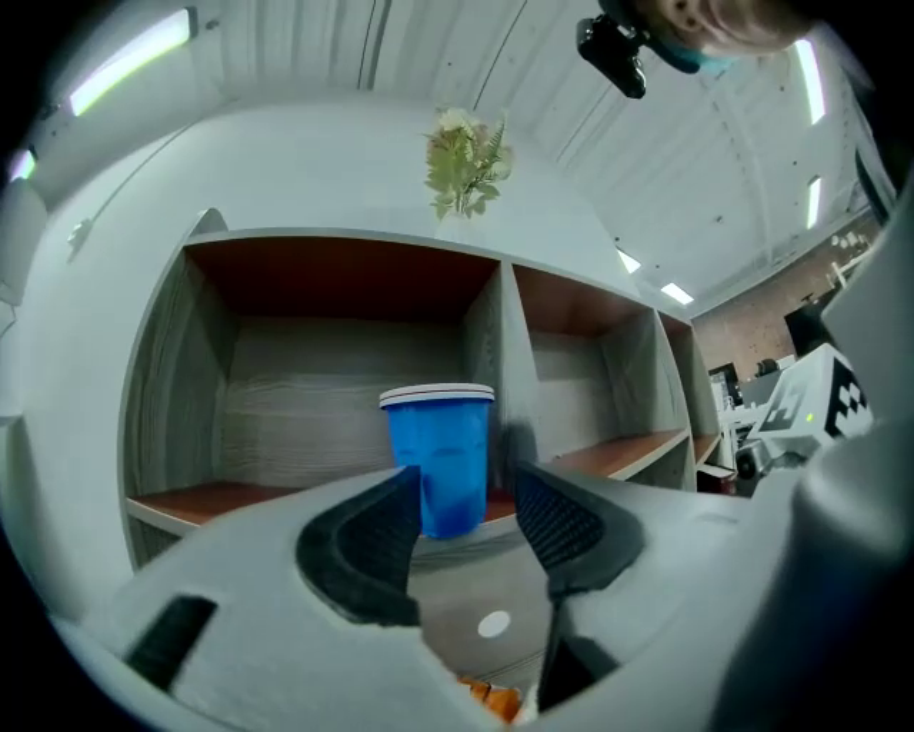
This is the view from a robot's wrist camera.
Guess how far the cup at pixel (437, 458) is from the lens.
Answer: Depth: 10.9 centimeters.
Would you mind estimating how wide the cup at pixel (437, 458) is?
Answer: The cup at pixel (437, 458): about 5.7 centimeters.
